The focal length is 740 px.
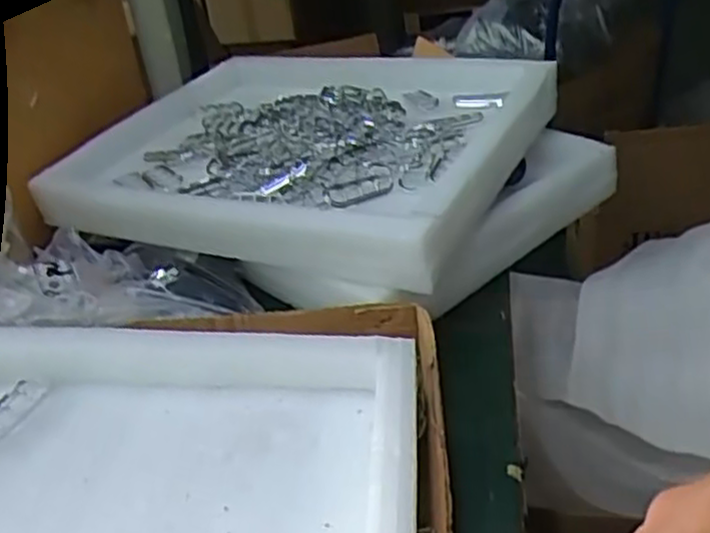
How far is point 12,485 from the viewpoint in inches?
14.18

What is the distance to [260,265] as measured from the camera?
52.6 centimetres

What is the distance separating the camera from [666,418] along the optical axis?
93.9 cm

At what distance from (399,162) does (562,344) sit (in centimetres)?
66.8

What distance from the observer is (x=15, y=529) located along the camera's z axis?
0.340 metres

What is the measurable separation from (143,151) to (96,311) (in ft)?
0.696

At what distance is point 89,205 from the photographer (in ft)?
1.829

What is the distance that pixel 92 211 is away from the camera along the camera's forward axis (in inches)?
22.09

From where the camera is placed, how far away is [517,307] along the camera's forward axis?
1099mm

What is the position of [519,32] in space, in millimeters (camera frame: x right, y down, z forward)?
(400, -569, 1812)

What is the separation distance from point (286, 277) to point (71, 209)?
18.4 centimetres

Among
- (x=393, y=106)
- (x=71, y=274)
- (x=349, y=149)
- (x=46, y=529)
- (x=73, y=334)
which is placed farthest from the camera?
(x=393, y=106)

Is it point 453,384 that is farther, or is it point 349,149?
point 349,149

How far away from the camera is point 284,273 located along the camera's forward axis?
51.9cm

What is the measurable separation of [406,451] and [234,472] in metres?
0.089

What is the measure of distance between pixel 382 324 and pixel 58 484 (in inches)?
8.15

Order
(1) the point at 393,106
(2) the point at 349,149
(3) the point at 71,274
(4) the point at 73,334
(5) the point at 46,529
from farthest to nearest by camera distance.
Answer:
(1) the point at 393,106 > (2) the point at 349,149 > (3) the point at 71,274 > (4) the point at 73,334 > (5) the point at 46,529

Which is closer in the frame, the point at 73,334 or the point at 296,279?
the point at 73,334

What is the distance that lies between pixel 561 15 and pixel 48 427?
148.2 centimetres

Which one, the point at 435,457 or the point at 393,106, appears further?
the point at 393,106

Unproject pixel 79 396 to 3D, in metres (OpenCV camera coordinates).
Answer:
(-0.153, 0.072, 0.412)

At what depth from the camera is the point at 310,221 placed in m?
0.480

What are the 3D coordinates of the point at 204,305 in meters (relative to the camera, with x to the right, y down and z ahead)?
(-0.103, 0.027, 0.513)
